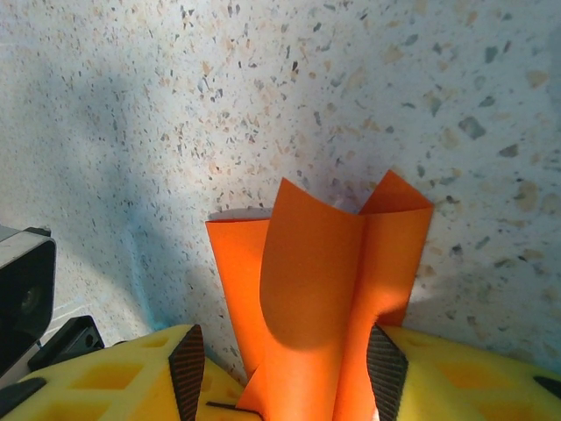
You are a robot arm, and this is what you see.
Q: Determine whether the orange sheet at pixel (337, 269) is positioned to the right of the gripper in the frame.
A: yes
